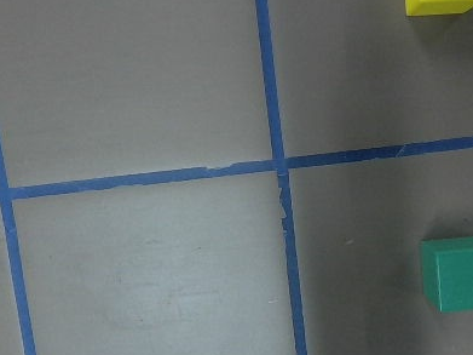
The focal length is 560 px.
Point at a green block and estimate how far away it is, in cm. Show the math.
Pixel: (460, 267)
Endpoints: (458, 238), (464, 309)
Apparent size = sqrt((464 - 458)**2 + (309 - 238)**2) = 71 px
True size ~ 5.9 cm
Depth = focal length * true size / apparent size = 560 * 5.9 / 71 = 46.5 cm
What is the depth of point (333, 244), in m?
0.487
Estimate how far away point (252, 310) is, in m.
0.496
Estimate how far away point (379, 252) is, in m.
0.488
